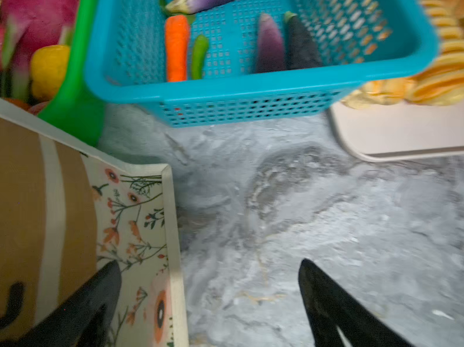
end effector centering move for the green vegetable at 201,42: Left: 0.9 cm / up: 10.1 cm.
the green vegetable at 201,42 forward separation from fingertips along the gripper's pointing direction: 24.5 cm.
